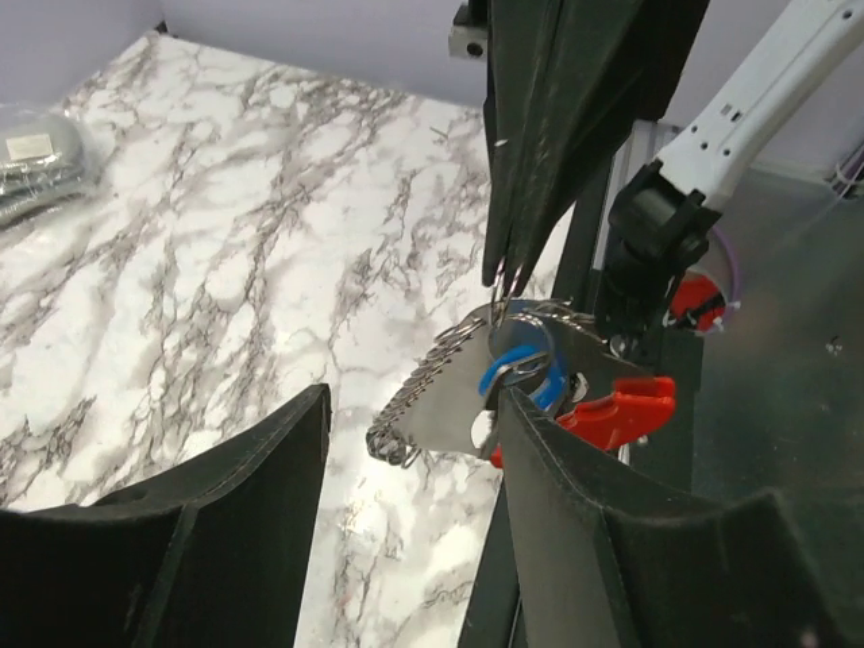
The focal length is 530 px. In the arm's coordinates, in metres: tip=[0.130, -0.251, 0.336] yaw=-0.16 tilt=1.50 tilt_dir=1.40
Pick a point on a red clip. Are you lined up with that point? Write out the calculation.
Red clip: at (624, 411)
Where the gripper would land, going straight down: (415, 596)
Offset right in the image ≈ 0.074 m
Offset up in the image ≈ 0.013 m
Image right, in the arm's axes = (cos(yaw), sin(yaw)) = (cos(-0.16), sin(-0.16)) = (0.987, -0.159)
Image up, in the arm's axes = (-sin(yaw), cos(yaw)) = (0.159, 0.987)
Move = offset right × image right + offset up × image up = 0.074 × (0.987, -0.159) + 0.013 × (0.159, 0.987) = (0.075, 0.001) m
Target = tip + move = (0.130, -0.251) + (0.075, 0.001) = (0.205, -0.250) m
Length of the move = √(0.075² + 0.001²) = 0.075 m
Lined up (within 0.02 m)? 0.075 ≥ 0.02, so no
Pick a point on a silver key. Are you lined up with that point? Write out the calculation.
Silver key: at (452, 405)
Where the gripper would land, going straight down: (415, 596)
Offset right in the image ≈ 0.014 m
Offset up in the image ≈ 0.016 m
Image right, in the arm's axes = (cos(yaw), sin(yaw)) = (cos(-0.16), sin(-0.16)) = (0.987, -0.159)
Image up, in the arm's axes = (-sin(yaw), cos(yaw)) = (0.159, 0.987)
Move = offset right × image right + offset up × image up = 0.014 × (0.987, -0.159) + 0.016 × (0.159, 0.987) = (0.016, 0.014) m
Target = tip + move = (0.130, -0.251) + (0.016, 0.014) = (0.146, -0.237) m
Length of the move = √(0.016² + 0.014²) = 0.021 m
Lined up (within 0.02 m)? 0.021 ≥ 0.02, so no
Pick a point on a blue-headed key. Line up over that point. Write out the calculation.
Blue-headed key: at (552, 389)
Where the gripper would land, going straight down: (415, 596)
Offset right in the image ≈ 0.045 m
Offset up in the image ≈ 0.013 m
Image right, in the arm's axes = (cos(yaw), sin(yaw)) = (cos(-0.16), sin(-0.16)) = (0.987, -0.159)
Image up, in the arm's axes = (-sin(yaw), cos(yaw)) = (0.159, 0.987)
Move = offset right × image right + offset up × image up = 0.045 × (0.987, -0.159) + 0.013 × (0.159, 0.987) = (0.046, 0.006) m
Target = tip + move = (0.130, -0.251) + (0.046, 0.006) = (0.176, -0.245) m
Length of the move = √(0.046² + 0.006²) = 0.046 m
Lined up already (within 0.02 m)? 0.046 ≥ 0.02, so no
